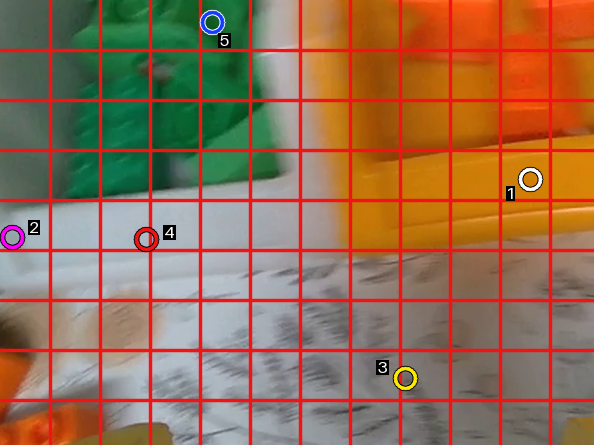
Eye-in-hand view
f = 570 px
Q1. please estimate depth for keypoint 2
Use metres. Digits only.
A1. 0.191

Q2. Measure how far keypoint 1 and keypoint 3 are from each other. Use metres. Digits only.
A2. 0.074

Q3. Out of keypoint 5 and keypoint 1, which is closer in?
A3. keypoint 1

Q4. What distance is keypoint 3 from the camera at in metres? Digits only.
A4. 0.179

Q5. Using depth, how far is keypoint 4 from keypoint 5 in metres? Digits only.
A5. 0.096

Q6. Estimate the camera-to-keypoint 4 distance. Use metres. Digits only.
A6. 0.184

